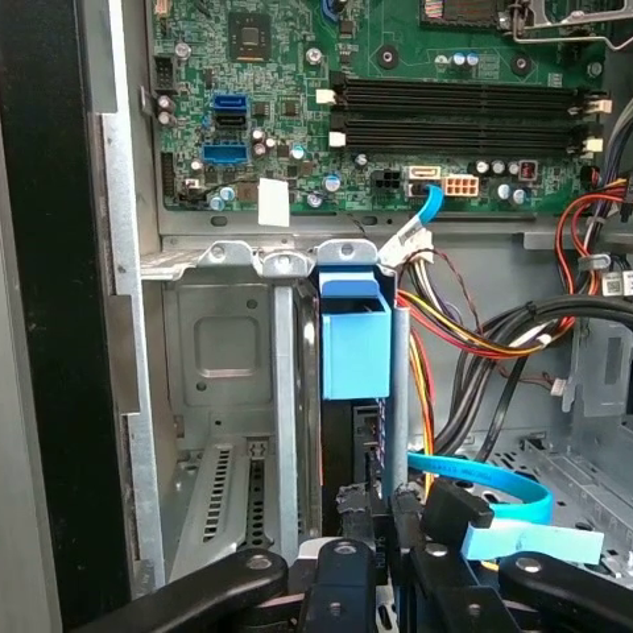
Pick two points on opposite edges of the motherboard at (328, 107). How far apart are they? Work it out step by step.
True size ≈ 23.8 cm
Edge pixels: (156, 107), (604, 107)
Apparent size = 604 − 156 = 448 px
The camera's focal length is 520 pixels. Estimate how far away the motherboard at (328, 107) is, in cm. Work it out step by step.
Depth = focal length × true size ÷ apparent size = 520 × 23.8 ÷ 448 = 27.6 cm
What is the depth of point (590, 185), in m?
0.299
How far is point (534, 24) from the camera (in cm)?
28.0
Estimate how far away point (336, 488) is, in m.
0.169
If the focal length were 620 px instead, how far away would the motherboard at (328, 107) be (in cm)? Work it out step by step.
Depth = focal length × true size ÷ apparent size = 620 × 23.8 ÷ 448 = 32.9 cm
